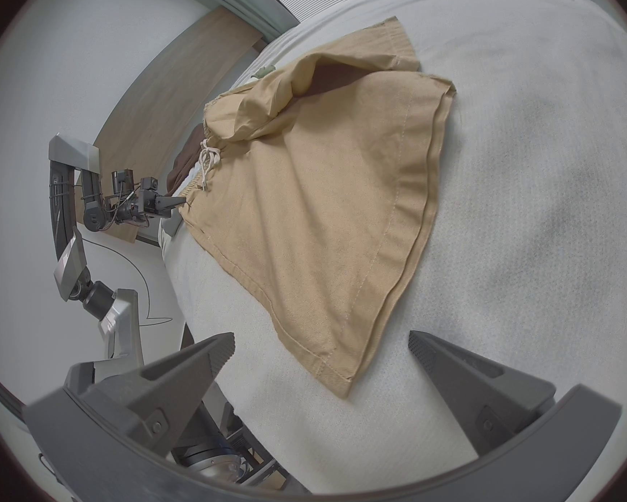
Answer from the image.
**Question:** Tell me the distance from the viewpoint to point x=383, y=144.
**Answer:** 11.3 cm

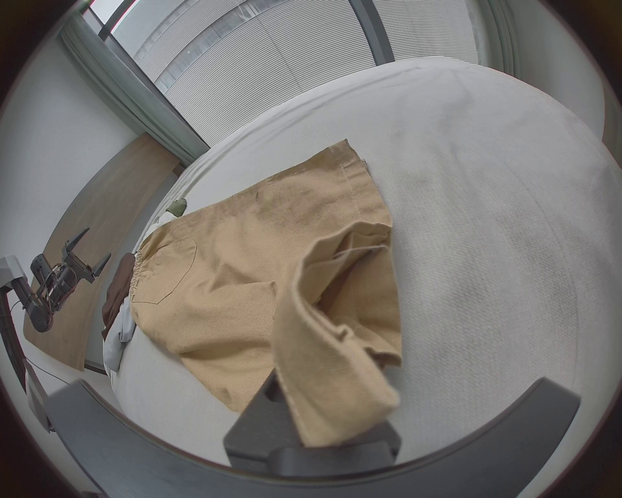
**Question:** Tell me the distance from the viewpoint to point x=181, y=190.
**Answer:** 65.4 cm

